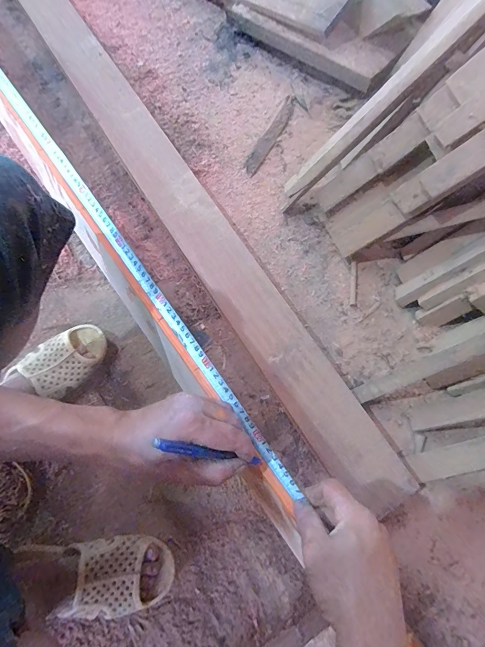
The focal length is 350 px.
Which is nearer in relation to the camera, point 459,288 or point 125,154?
point 459,288

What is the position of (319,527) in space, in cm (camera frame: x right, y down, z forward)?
(7.1, 18.9, 32.0)

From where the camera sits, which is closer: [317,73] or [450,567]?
[450,567]

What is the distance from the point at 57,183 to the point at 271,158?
43.7 cm

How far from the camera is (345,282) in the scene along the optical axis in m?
0.654

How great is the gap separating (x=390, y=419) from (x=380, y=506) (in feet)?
0.479

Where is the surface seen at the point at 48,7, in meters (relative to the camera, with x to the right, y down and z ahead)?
(-0.456, -0.741, 0.811)

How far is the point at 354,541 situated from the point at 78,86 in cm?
94.8

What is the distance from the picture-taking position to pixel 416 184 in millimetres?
528

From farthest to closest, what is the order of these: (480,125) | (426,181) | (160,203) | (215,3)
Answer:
(215,3)
(160,203)
(426,181)
(480,125)

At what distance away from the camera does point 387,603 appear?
0.260 m

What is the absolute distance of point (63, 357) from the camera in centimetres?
56.8

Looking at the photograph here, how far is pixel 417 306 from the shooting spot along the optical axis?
0.628 meters

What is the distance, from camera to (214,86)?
788mm

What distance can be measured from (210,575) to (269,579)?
89 mm

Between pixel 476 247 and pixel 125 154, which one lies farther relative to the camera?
pixel 125 154

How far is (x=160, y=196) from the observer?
654 millimetres

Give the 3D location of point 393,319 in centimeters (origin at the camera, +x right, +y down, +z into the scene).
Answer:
(27.7, -0.7, 63.4)

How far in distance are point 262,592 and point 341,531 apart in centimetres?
31.4

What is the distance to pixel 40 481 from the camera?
0.551 metres

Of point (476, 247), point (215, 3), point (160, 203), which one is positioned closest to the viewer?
point (476, 247)

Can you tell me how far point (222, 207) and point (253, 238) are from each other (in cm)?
9.2

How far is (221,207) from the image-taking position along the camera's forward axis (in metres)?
0.703
